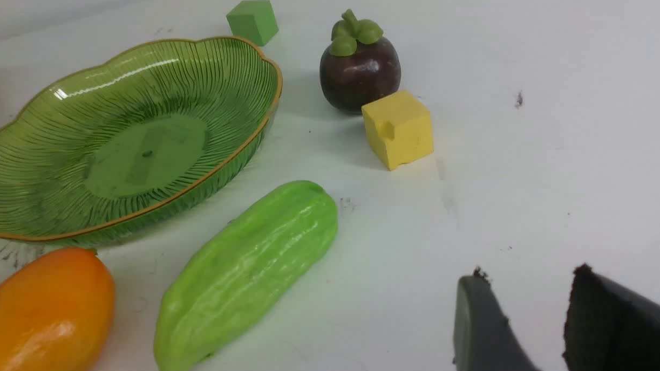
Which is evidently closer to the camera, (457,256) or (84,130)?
(457,256)

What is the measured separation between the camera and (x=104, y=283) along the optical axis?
0.26 m

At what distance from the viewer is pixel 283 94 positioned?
441mm

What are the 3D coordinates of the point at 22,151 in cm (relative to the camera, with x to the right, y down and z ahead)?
(-25.5, -2.8, 41.3)

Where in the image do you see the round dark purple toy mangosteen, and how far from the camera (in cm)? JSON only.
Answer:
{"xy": [359, 77], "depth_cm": 35.8}

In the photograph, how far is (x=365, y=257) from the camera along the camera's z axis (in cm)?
28.4

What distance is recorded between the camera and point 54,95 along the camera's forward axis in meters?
0.44

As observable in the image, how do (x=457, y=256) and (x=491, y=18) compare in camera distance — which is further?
(x=491, y=18)

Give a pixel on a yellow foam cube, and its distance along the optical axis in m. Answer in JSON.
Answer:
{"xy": [399, 130], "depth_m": 0.313}

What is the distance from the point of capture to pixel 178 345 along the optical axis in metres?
0.23

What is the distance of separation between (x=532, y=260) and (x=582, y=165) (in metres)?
0.08

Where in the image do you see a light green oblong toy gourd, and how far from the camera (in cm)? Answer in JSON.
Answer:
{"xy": [251, 265], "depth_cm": 24.4}

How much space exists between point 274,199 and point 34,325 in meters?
0.13

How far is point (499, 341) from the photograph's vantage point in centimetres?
8.5

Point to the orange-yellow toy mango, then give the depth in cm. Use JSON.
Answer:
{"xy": [46, 313], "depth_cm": 23.4}

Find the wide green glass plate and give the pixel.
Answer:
[145,157]

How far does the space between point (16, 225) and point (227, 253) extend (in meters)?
0.20

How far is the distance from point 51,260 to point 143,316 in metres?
0.06

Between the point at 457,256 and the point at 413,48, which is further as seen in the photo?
the point at 413,48

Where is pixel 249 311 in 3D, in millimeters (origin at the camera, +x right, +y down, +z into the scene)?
(-40, 63, 242)

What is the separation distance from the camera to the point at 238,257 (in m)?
0.24

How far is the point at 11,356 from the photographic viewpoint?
22.1 cm
